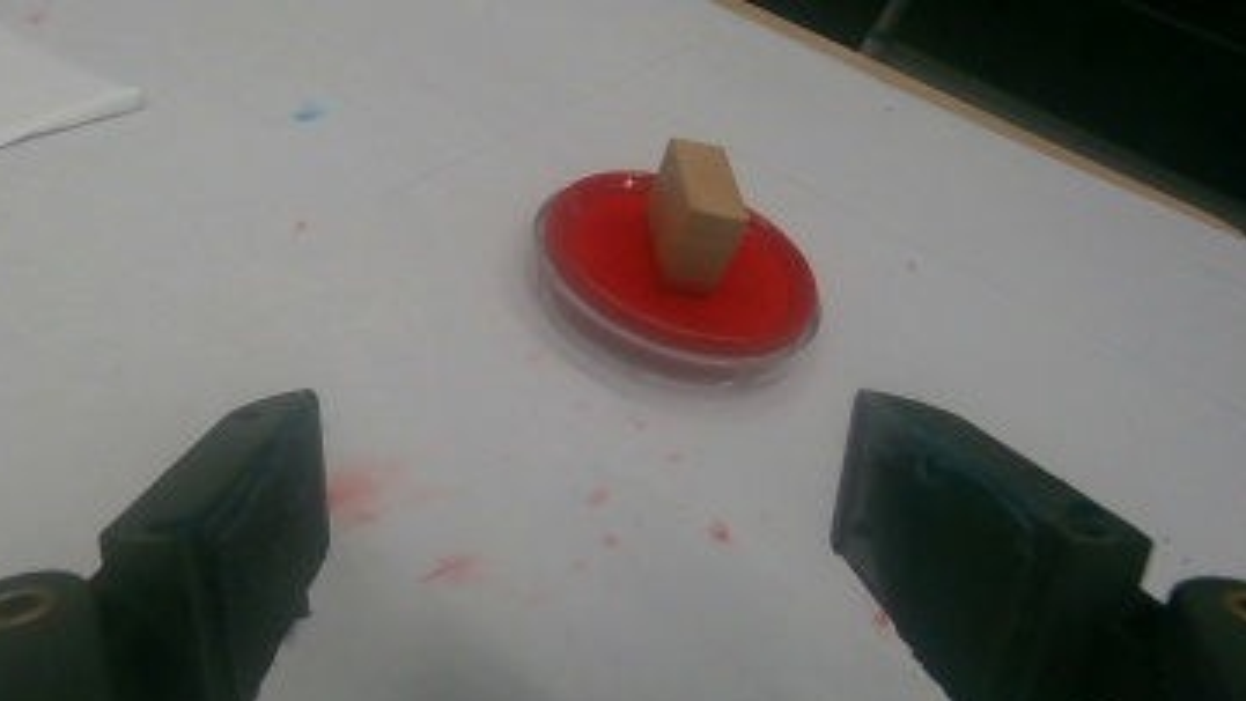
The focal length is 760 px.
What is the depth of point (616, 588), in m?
0.146
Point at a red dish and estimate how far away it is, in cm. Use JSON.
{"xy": [616, 258], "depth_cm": 19.4}
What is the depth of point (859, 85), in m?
0.368
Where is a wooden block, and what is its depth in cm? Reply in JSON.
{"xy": [699, 209], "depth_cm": 17.3}
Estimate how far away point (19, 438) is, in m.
0.140
